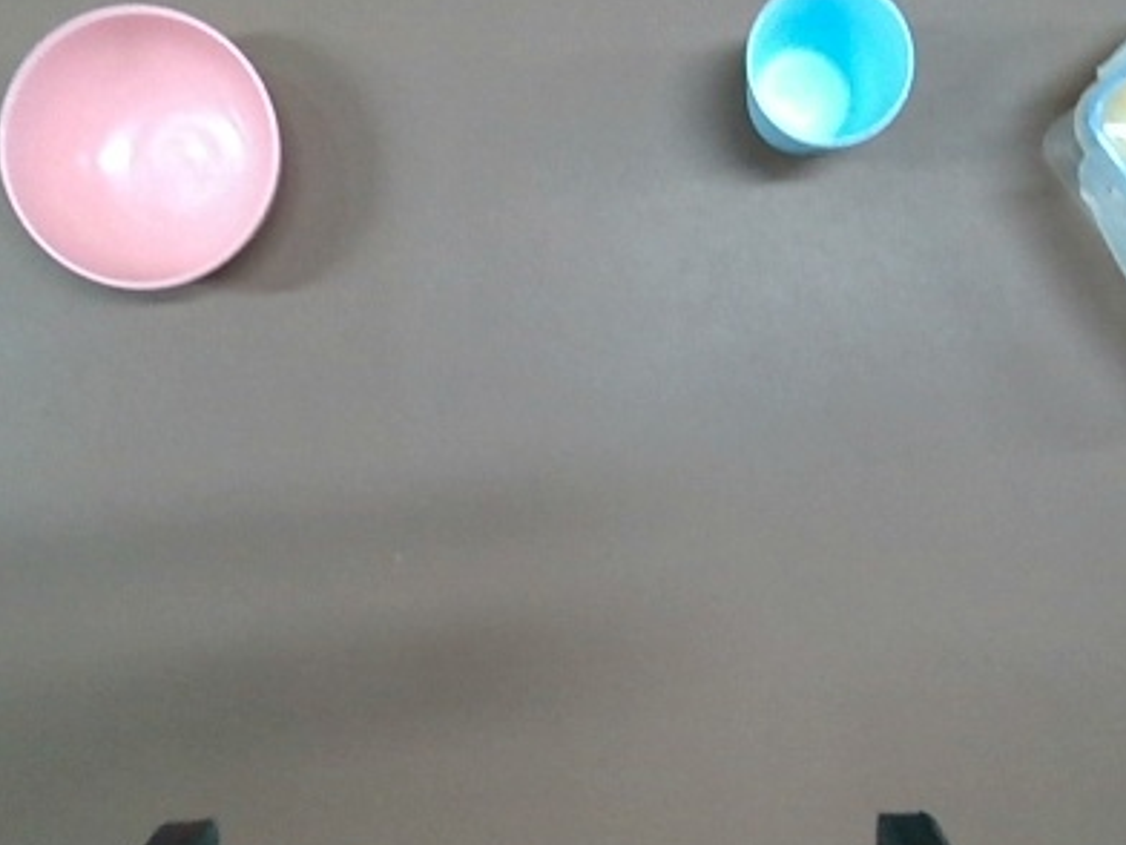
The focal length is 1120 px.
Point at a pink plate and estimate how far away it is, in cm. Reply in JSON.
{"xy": [139, 142], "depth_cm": 58.1}
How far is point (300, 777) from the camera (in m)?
0.614
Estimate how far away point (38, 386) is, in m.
0.601
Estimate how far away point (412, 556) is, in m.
0.607
